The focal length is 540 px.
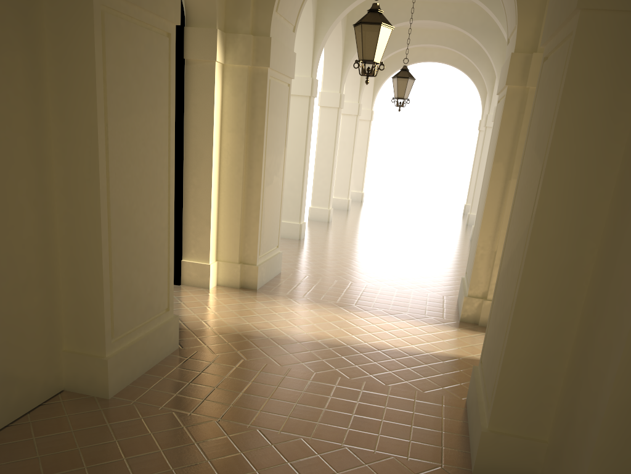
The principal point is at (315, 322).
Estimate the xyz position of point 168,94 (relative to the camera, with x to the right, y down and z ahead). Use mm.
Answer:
(-1539, -2388, 5650)

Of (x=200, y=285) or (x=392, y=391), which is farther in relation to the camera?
(x=200, y=285)

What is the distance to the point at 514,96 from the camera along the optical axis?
776 cm

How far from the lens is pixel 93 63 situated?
440cm

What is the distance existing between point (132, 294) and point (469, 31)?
14.3 metres

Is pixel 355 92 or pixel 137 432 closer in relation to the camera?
pixel 137 432

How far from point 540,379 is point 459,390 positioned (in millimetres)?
1954

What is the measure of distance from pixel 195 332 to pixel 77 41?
3.76 meters

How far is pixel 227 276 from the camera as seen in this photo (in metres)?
9.45

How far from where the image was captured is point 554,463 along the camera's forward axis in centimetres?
417

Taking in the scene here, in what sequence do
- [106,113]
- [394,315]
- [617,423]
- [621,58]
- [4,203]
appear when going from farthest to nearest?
[394,315] > [106,113] > [4,203] > [621,58] > [617,423]

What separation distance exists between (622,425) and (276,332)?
4.90m

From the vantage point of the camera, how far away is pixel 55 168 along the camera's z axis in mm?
4762

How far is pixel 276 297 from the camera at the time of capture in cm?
919

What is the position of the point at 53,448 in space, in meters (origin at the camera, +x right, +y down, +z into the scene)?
(-2.17, 1.03, 4.46)

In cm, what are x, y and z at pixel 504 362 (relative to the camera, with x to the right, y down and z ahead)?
(154, 32, 438)

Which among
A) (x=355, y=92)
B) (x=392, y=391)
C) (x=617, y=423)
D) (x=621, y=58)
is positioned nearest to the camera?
(x=617, y=423)

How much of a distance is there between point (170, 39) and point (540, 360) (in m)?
4.70

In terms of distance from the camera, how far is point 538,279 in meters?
4.13

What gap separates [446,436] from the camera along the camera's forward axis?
524 centimetres

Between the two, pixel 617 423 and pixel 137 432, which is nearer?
pixel 617 423

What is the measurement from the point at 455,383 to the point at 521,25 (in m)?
5.09

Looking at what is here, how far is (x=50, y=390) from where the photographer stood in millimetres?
5201
